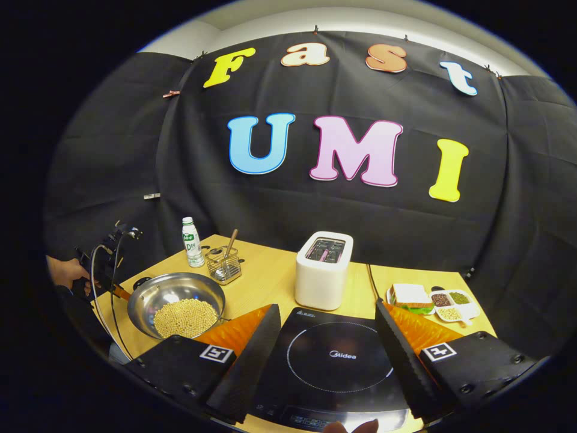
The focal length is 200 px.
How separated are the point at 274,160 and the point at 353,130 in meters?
0.362

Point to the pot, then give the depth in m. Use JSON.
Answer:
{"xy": [175, 296], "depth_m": 0.430}

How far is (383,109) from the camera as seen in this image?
629 millimetres

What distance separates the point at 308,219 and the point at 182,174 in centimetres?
74.5

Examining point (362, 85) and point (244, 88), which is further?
point (244, 88)

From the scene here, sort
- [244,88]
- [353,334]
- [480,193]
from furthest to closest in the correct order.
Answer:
[244,88] > [480,193] > [353,334]

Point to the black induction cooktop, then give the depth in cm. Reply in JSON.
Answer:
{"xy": [326, 360], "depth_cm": 25.7}

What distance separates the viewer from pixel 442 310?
0.349 m

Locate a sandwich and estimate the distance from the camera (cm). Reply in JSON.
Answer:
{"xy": [422, 297], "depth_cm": 39.1}

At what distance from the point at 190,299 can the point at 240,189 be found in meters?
0.608

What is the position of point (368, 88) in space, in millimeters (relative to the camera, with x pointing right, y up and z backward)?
(311, 650, -618)

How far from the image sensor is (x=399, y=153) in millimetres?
659

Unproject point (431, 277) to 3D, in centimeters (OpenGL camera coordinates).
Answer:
(52.3, -26.4, -54.7)

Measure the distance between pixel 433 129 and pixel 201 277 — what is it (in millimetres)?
1051

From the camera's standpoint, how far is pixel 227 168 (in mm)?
872

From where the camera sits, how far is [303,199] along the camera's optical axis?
32.83 inches

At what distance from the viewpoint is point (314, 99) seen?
2.274 ft

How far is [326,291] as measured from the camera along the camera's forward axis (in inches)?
16.96

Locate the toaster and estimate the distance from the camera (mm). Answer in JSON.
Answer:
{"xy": [324, 270], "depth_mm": 414}

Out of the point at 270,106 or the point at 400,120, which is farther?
the point at 270,106

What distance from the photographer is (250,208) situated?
910 mm
